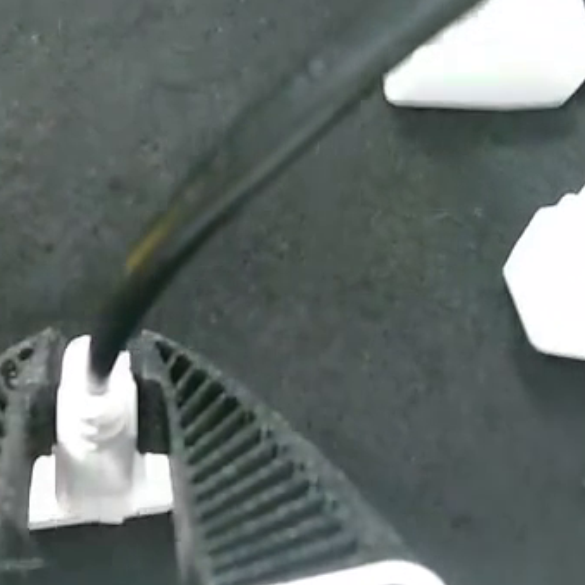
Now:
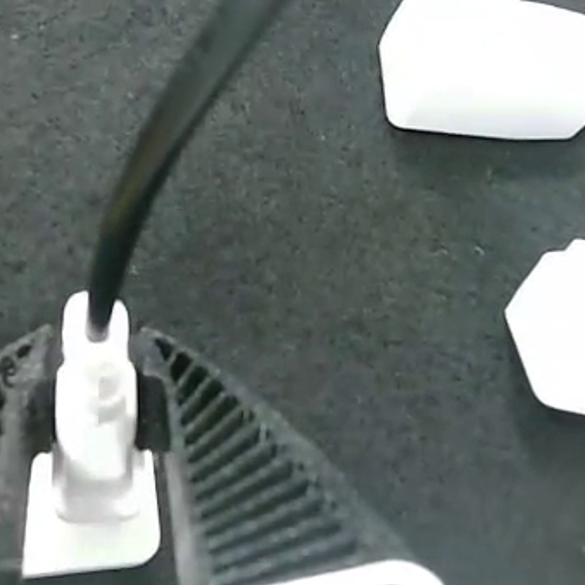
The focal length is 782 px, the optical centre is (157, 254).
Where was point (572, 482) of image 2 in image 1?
[572, 422]
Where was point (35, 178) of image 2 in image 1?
[59, 167]
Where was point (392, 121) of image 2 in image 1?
[391, 100]
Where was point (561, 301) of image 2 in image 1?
[553, 252]
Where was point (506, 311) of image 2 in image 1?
[503, 268]
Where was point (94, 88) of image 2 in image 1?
[109, 83]
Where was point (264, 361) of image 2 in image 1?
[278, 323]
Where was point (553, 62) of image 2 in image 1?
[539, 32]
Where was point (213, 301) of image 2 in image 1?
[228, 270]
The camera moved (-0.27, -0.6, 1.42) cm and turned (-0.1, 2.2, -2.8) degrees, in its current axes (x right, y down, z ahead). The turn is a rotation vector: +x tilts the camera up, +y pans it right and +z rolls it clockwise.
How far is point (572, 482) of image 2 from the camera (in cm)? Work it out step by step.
Same point in image 1: (572, 422)
Lens distortion: small
Corrected for the turn = (572, 422) rotated by (0.1, -2.2, 2.8) degrees = (526, 436)
Shift in x = 526 - 572 = -46 px
Pixels from centre = 526 - 157 = 369 px
Depth = (focal length × move right - pixels from centre × move ahead) / shift = (782 × (-0.27) - 369 × 1.42) / (-46) = (-211.14 - 523.98) / (-46) = -735.12 / (-46) = 16.0 cm
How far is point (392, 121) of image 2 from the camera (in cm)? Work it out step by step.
Same point in image 1: (391, 100)
Lens distortion: small
Corrected for the turn = (391, 100) rotated by (0.1, -2.2, 2.8) degrees = (366, 111)
Shift in x = 366 - 392 = -26 px
Pixels from centre = 366 - 157 = 209 px
Depth = (focal length × move right - pixels from centre × move ahead) / shift = (782 × (-0.27) - 209 × 1.42) / (-26) = (-211.14 - 296.78) / (-26) = -507.92 / (-26) = 19.5 cm
